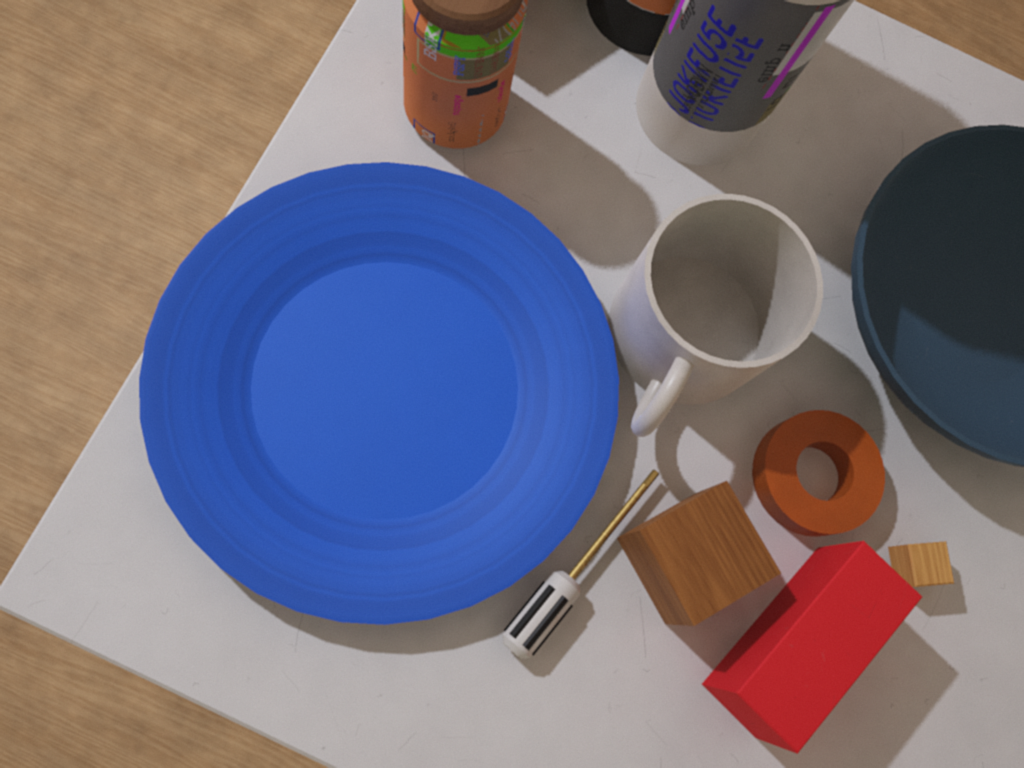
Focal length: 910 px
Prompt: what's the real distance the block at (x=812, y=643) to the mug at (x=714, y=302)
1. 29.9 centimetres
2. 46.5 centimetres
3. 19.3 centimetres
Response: 3

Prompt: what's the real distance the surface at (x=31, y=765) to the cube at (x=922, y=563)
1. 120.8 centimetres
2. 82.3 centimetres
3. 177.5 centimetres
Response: 1

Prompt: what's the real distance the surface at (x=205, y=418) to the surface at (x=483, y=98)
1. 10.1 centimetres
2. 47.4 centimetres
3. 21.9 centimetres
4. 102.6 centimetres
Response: 3

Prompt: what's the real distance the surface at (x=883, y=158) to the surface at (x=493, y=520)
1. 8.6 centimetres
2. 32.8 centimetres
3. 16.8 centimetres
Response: 2

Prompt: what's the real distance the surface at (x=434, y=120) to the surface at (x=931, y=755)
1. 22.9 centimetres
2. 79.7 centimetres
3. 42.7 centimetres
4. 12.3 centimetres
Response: 3

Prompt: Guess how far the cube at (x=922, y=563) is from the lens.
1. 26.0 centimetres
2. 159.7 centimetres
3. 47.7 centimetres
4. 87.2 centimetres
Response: 3

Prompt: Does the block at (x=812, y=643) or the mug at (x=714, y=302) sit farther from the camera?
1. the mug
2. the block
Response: 1

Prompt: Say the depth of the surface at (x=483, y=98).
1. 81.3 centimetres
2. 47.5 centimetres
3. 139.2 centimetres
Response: 2

